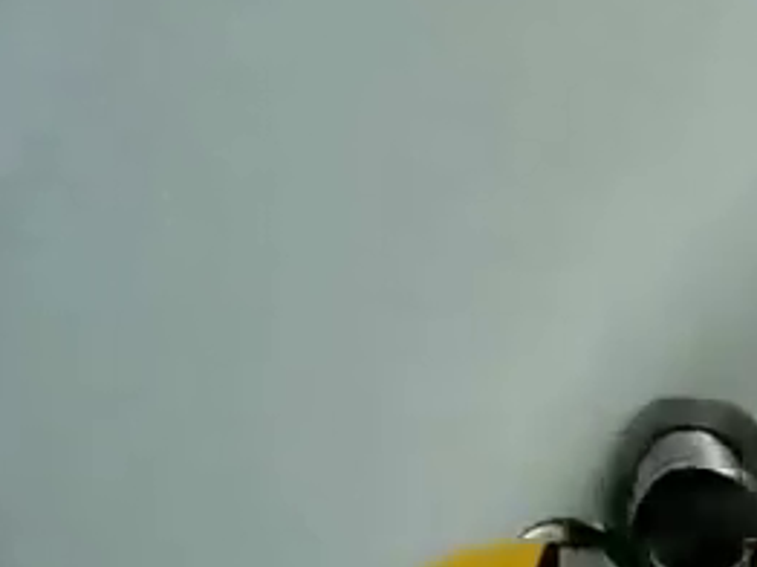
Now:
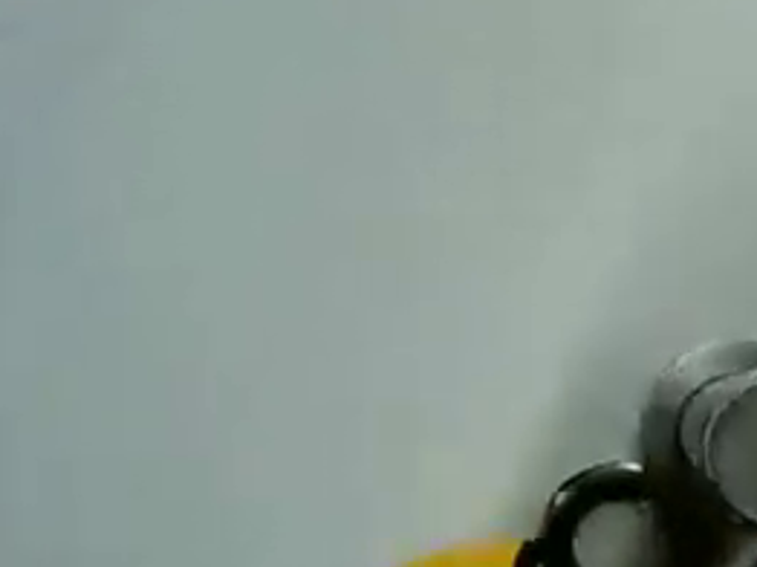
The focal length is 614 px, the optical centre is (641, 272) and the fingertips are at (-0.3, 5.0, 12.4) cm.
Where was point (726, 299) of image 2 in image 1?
[712, 358]
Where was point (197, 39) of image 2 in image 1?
out of view
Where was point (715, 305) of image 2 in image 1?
[701, 362]
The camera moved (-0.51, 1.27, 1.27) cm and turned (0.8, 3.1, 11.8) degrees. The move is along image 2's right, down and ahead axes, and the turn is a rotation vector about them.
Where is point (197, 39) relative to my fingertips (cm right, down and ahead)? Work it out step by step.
Same point in image 1: out of view, so can't triangulate
Depth ≈ 15.9 cm
Right of the camera ≈ -15.3 cm
Down from the camera ≈ -8.0 cm
From the fingertips = (right, down, depth) − fingertips = (-15.3, -8.0, 15.9) − (-0.3, 5.0, 12.4) = (-15.0, -13.0, 3.5) cm
Between the fingers? no
